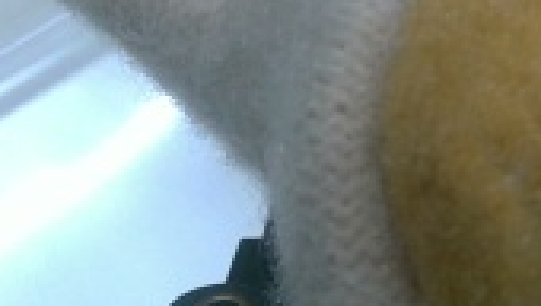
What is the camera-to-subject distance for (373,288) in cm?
6.8

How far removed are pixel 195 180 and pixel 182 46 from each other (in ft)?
0.665

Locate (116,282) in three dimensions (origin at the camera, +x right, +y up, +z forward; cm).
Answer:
(-6.1, -5.3, 29.1)

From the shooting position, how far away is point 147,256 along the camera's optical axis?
29.2 cm

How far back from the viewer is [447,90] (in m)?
0.066

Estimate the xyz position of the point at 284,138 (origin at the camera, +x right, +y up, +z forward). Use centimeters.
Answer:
(0.2, 0.1, 7.4)

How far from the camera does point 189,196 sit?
297 mm

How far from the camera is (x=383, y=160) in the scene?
0.069 meters

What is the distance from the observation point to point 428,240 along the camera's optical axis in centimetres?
6.6

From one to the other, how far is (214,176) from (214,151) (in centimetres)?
1.1

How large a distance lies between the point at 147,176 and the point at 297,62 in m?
0.233

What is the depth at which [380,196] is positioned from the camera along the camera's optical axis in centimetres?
6.9

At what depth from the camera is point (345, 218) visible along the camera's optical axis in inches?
2.71

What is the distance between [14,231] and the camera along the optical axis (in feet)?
0.985

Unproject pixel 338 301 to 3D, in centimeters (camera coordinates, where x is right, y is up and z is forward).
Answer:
(0.7, -1.5, 6.9)
